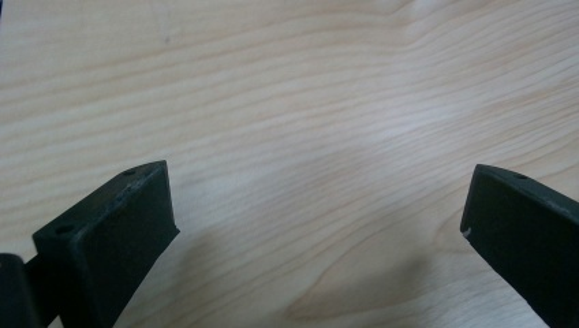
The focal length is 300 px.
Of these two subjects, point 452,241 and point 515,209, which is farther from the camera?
point 452,241

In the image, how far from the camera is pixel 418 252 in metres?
0.111

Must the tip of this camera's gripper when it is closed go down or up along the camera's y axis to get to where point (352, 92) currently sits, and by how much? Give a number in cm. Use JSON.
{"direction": "up", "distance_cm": 4.3}

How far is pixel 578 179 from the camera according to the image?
4.85 inches

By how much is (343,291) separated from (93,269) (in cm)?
7.8

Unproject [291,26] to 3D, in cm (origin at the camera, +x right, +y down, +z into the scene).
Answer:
(0.1, -7.6, 16.4)

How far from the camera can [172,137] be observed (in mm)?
132

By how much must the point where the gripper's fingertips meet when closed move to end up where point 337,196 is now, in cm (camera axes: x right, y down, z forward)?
(1.0, 0.5, 0.7)

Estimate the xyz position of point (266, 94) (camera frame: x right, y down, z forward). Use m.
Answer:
(-0.011, -0.033, 0.143)

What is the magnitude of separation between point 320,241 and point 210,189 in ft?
0.159

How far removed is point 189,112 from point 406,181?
0.101 meters

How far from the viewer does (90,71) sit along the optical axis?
0.148 metres

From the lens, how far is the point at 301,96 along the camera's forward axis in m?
0.143

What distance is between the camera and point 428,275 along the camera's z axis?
108mm

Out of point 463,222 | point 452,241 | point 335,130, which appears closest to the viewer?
point 463,222

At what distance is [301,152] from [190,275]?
2.56 inches

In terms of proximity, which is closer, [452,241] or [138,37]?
[452,241]

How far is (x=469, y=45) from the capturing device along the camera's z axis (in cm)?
15.9

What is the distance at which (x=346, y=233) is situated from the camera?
0.114 metres

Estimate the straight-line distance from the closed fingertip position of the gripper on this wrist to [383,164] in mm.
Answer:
34

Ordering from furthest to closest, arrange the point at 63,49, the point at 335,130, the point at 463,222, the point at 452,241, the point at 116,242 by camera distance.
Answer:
the point at 63,49, the point at 335,130, the point at 452,241, the point at 463,222, the point at 116,242

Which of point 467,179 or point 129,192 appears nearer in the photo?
point 129,192

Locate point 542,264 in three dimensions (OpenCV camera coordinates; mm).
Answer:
(56, 22, 65)

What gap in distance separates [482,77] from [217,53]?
13.6cm

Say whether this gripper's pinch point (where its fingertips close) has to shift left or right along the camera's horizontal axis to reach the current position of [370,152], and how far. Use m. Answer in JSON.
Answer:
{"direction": "right", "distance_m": 0.026}

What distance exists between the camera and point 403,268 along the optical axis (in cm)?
10.9
